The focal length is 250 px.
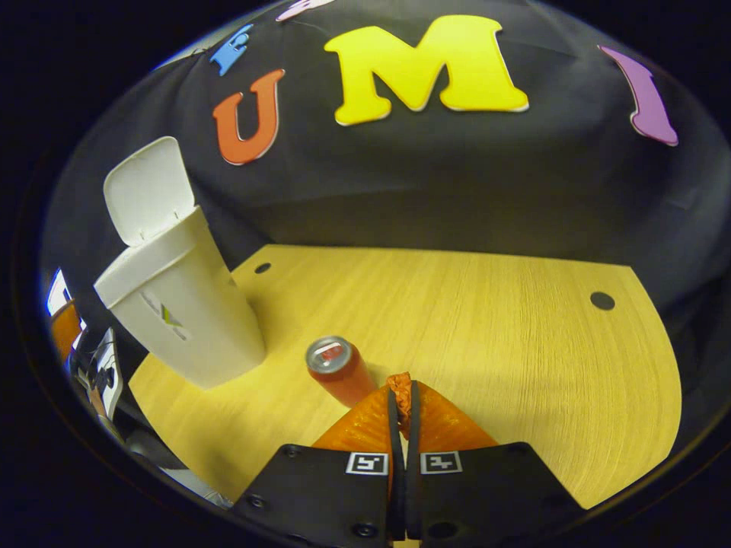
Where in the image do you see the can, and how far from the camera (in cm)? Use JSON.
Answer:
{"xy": [337, 370], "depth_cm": 21.8}

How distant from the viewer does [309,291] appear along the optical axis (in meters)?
0.522

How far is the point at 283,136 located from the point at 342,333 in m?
0.505

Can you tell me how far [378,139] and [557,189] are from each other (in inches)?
14.17

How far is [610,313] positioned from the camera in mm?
264

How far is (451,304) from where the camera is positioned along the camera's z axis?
15.81 inches

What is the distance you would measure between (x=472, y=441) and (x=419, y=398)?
4.5cm

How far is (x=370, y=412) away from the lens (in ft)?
0.338

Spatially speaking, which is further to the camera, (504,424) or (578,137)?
(578,137)

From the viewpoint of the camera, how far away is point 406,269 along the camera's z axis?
0.517 metres

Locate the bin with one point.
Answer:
(172, 304)

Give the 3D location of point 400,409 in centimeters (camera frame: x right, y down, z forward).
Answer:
(1.6, 8.0, 10.8)

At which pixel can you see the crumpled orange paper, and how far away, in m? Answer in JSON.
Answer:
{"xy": [400, 388], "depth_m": 0.125}

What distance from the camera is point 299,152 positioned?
18.86 inches

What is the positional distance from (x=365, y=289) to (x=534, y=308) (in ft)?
1.064

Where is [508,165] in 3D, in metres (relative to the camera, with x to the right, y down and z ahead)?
(0.244, -0.225, 0.339)

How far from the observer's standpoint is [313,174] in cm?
50.8

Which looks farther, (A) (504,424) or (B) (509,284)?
(B) (509,284)

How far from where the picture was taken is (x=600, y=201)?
0.287 m

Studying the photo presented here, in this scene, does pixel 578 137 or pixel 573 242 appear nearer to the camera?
pixel 578 137
